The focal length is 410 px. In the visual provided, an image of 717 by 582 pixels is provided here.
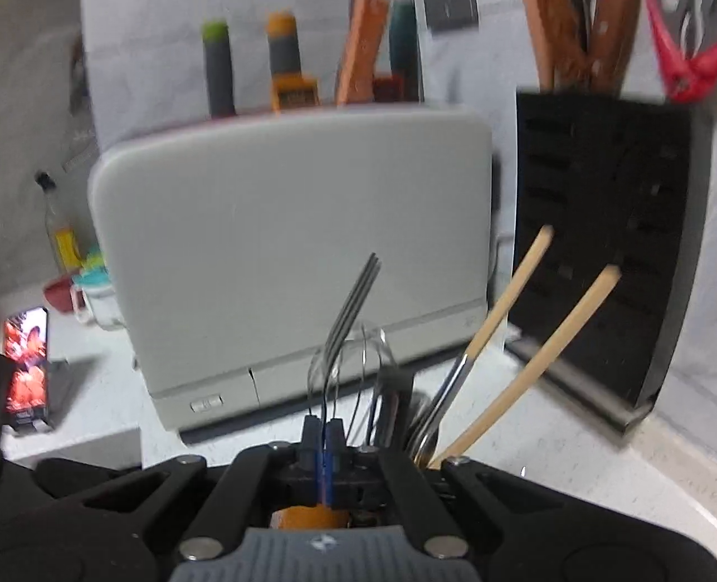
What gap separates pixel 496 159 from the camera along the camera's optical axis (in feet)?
1.376

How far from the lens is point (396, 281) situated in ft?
1.325

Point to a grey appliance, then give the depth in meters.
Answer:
[287, 266], 0.347 meters

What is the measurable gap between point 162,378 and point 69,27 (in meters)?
0.840

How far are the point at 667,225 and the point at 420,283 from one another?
247 mm

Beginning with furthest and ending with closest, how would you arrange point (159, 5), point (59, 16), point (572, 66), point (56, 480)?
1. point (59, 16)
2. point (159, 5)
3. point (572, 66)
4. point (56, 480)

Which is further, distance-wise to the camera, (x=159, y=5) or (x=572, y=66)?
(x=159, y=5)

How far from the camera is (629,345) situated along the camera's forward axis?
0.265 meters

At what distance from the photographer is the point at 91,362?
0.516 meters

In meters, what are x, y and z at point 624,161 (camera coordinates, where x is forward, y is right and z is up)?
(0.241, 0.188, 0.095)

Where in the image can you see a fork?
(351,311)

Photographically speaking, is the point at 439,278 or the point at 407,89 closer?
the point at 407,89

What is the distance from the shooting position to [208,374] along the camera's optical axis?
13.77 inches

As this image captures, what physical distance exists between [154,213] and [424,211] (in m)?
0.239

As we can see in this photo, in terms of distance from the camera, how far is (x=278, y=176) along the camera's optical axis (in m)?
0.315

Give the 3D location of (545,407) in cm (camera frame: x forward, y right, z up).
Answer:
(38.1, 19.1, -11.3)

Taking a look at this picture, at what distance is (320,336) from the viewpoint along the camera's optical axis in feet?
1.274

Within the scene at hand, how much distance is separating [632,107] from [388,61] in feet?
0.832

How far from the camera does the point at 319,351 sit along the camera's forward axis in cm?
39.5
